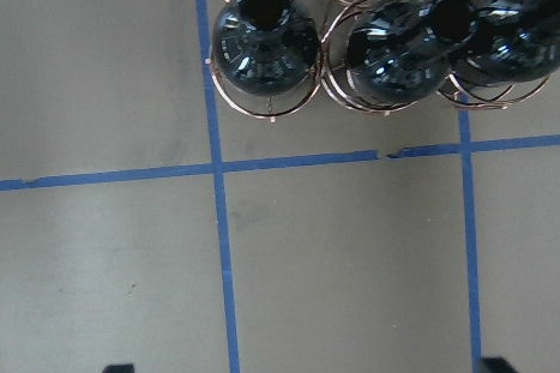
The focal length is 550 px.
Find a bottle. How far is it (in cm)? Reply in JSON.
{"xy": [264, 36], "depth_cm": 27.7}
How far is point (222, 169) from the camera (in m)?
0.533
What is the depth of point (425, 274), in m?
0.537
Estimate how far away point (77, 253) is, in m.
0.542
